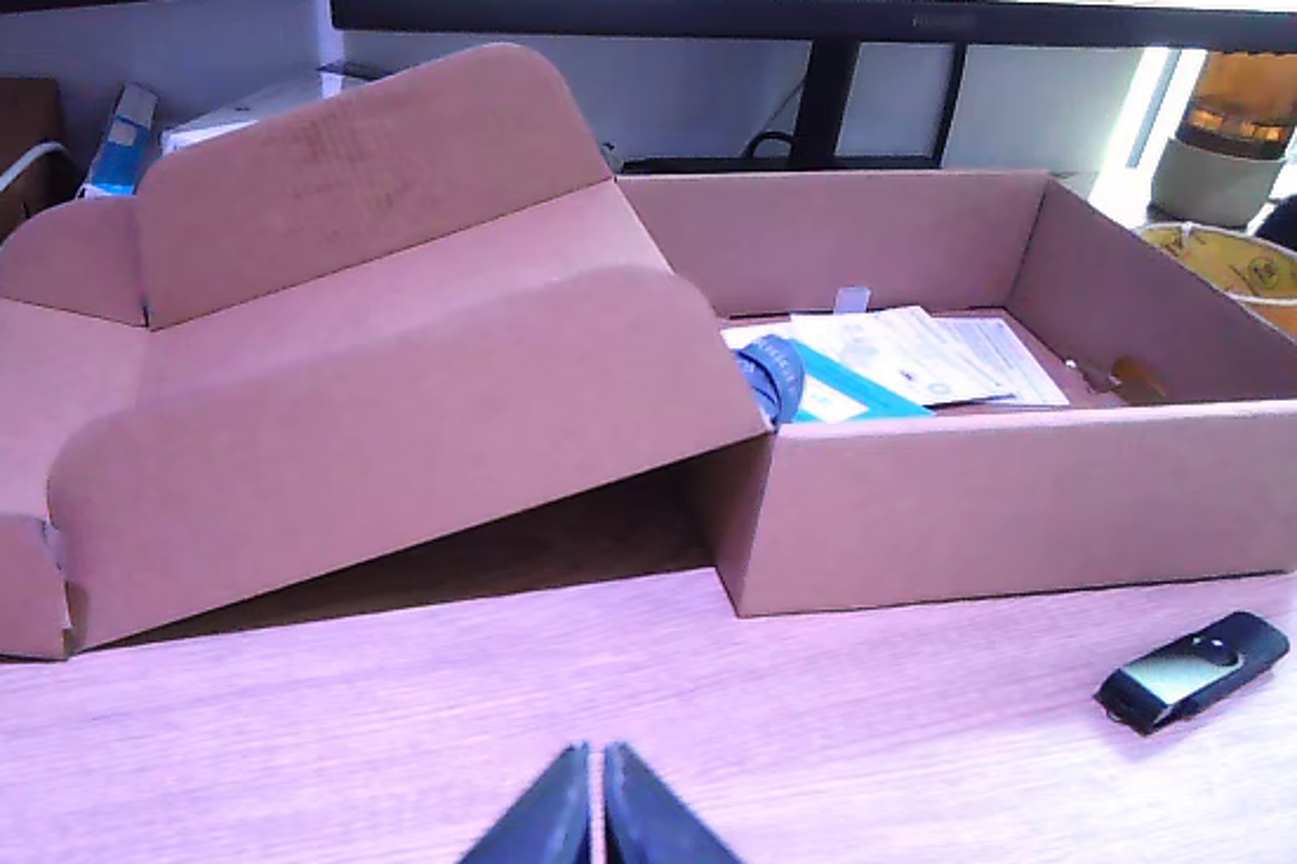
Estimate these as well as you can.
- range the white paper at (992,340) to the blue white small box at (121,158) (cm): 39.3
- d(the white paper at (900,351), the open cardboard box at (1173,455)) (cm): 16.9
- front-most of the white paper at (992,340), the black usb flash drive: black usb flash drive
